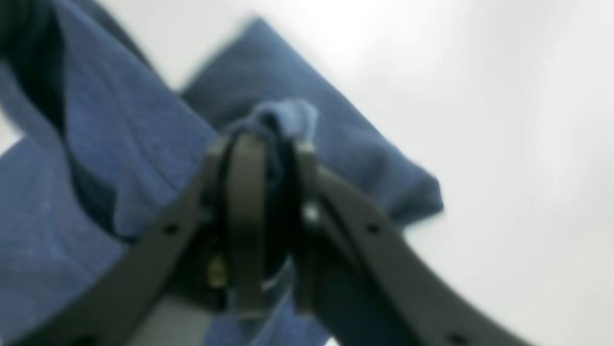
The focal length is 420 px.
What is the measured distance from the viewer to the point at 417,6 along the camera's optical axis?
248mm

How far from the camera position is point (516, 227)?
0.647 ft

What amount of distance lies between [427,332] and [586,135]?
0.184 meters

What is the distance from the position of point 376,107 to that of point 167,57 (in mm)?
150

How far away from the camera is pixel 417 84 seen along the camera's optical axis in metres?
0.232

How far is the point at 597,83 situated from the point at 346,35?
12.6cm

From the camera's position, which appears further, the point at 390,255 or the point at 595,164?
the point at 595,164

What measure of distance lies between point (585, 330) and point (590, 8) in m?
0.152

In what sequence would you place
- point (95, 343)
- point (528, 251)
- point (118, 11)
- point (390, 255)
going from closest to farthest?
point (95, 343)
point (390, 255)
point (528, 251)
point (118, 11)

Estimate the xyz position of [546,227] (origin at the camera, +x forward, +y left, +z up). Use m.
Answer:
(0.194, -0.104, -0.024)

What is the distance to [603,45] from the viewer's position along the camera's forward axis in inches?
8.40

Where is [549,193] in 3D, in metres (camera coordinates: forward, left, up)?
(0.198, -0.108, -0.010)

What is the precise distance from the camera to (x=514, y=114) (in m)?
0.213

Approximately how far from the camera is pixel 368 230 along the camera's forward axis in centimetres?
8.5

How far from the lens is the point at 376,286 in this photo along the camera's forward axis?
2.76 inches

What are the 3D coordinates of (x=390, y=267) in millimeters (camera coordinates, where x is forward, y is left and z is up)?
(74, -14, -16)

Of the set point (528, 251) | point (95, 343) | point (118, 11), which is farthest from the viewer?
point (118, 11)

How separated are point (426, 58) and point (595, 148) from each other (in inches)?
3.53

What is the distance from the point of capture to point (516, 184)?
203 mm

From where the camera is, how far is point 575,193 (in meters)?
0.195

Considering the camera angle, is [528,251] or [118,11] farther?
[118,11]

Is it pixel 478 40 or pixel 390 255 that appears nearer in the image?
pixel 390 255
